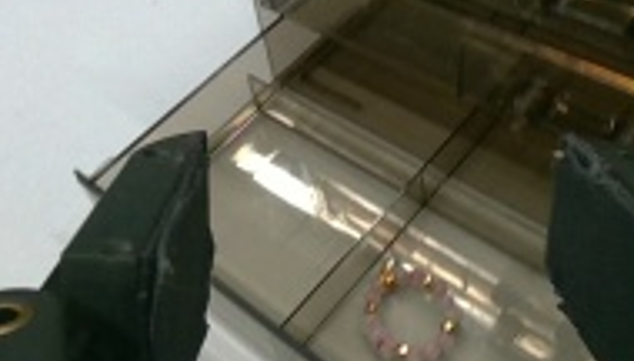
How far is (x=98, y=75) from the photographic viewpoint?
11.33 inches

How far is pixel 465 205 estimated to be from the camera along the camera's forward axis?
0.735 ft

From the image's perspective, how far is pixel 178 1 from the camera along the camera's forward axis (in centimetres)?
31.2

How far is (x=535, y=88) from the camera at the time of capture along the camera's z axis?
17.6cm

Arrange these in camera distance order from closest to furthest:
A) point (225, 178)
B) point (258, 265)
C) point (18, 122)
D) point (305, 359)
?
point (305, 359) → point (258, 265) → point (225, 178) → point (18, 122)

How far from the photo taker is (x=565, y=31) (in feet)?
0.508

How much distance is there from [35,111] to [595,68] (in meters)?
0.207

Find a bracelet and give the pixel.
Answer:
[408,309]

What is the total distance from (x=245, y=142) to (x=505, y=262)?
0.098 metres

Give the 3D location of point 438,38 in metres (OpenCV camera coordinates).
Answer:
(0.033, -0.038, 0.192)

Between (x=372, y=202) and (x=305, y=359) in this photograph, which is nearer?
(x=305, y=359)

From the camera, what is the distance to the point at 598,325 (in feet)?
0.289

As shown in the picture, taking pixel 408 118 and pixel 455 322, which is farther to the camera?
pixel 408 118

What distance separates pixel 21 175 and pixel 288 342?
136 millimetres

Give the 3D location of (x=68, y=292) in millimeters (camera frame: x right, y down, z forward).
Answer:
(-24, 11, 71)

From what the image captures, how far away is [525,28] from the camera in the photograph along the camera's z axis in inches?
6.64

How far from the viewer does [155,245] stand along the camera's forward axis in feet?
0.237

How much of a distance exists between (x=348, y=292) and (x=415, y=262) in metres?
0.022
